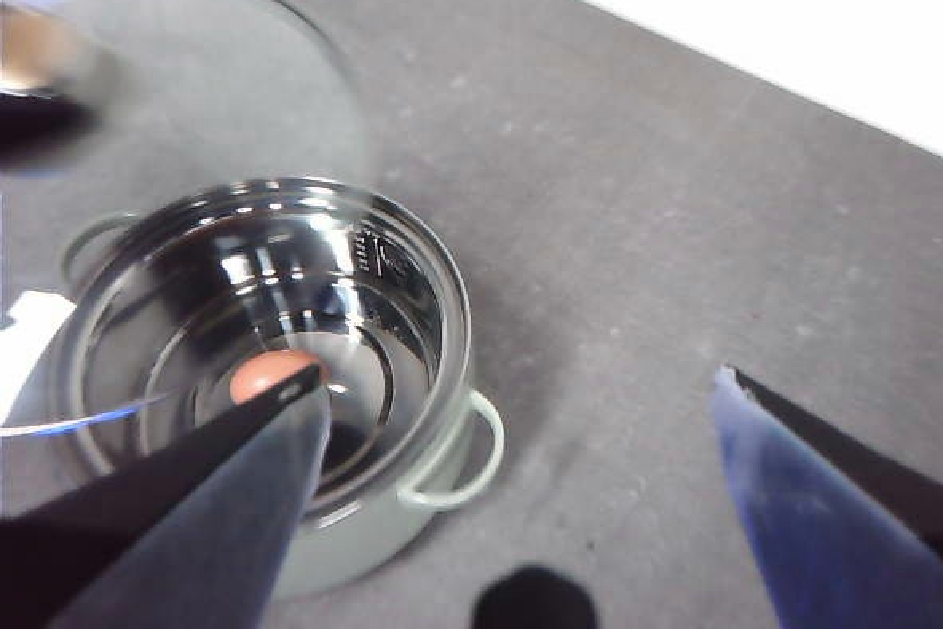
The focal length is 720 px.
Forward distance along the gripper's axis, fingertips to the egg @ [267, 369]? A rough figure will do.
About 13 in along the axis.
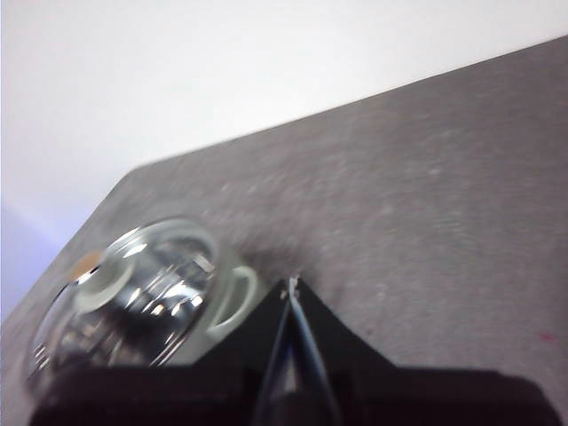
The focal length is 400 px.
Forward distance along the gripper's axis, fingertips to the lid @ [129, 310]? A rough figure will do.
About 13 in along the axis.
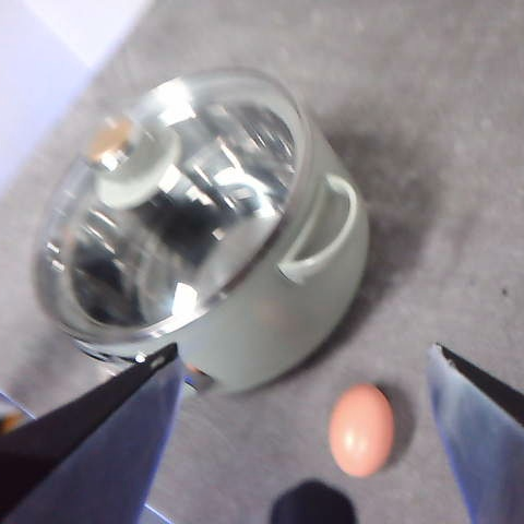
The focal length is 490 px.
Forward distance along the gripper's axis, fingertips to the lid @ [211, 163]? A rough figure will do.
About 13 in along the axis.
